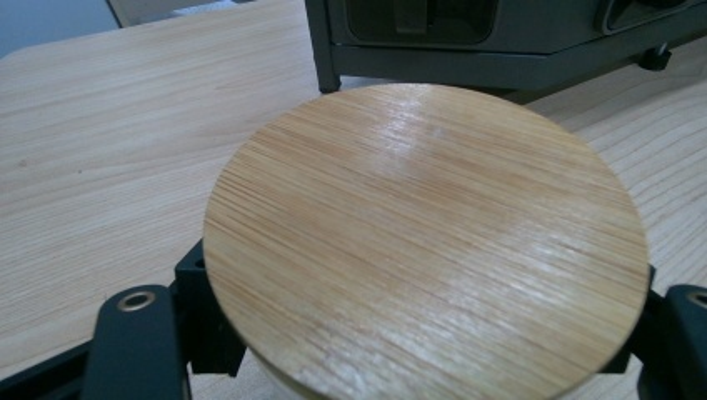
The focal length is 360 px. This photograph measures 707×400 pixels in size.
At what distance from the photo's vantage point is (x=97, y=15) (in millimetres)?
1175

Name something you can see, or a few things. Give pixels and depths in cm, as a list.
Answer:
- wooden lid (426, 242): 5.3 cm

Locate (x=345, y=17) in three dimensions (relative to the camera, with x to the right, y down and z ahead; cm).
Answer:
(-0.5, -10.7, 21.2)

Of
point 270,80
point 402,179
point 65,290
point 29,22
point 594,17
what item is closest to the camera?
point 402,179

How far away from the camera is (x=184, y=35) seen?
1.149ft

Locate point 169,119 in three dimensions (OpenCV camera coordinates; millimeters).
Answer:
(-126, -56, 246)

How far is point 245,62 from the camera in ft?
0.99

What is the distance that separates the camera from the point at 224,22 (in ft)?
1.22

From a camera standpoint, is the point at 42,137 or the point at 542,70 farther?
the point at 42,137

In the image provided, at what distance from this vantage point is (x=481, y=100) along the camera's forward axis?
7.3cm

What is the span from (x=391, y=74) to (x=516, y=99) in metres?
0.08

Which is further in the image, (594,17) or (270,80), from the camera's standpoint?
(270,80)

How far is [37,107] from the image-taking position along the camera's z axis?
268 millimetres

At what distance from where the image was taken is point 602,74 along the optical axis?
25.1cm

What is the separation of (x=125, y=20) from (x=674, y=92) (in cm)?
150.8

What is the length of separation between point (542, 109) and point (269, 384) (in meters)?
0.22

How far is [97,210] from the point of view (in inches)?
7.39
